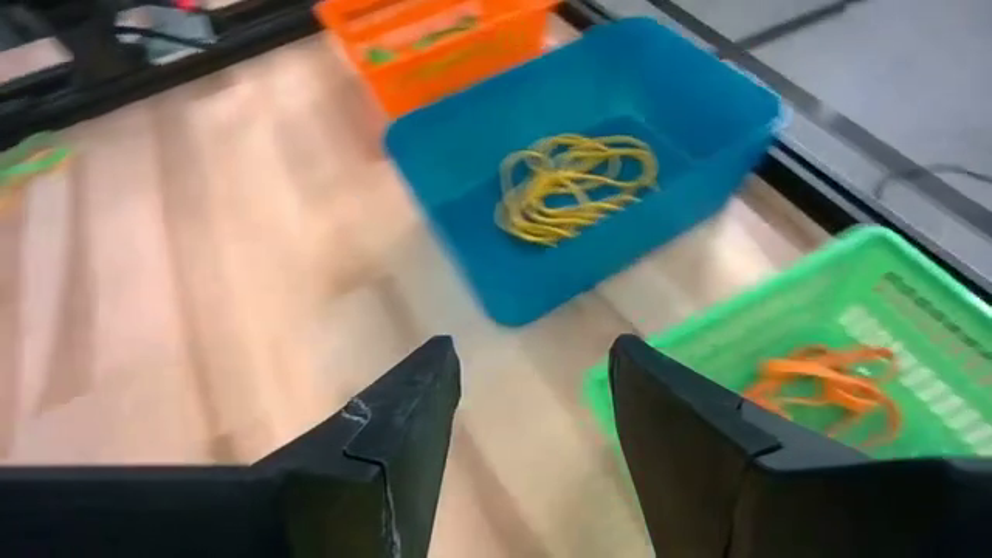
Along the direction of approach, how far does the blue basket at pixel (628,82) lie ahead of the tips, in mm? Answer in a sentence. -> The approach depth from the fingertips to the blue basket at pixel (628,82) is about 269 mm.
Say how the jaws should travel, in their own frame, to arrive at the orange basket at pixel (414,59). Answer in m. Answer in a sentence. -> The gripper should go 0.063 m left, 0.071 m up and 0.267 m forward.
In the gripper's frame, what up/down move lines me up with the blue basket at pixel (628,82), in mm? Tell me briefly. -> The gripper should go 57 mm up.
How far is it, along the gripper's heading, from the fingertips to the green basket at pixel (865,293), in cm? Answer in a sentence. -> The green basket at pixel (865,293) lies ahead of the gripper tips, along the gripper axis, by 11.3 cm.
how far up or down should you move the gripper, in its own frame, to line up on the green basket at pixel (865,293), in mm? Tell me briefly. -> Move the gripper 32 mm down.
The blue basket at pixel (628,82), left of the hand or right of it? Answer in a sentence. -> The lateral correction needed for the blue basket at pixel (628,82) is to the right.
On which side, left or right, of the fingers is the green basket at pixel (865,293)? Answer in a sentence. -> In this image, the green basket at pixel (865,293) sits on the gripper's right.
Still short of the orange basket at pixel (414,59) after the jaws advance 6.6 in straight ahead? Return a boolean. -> true
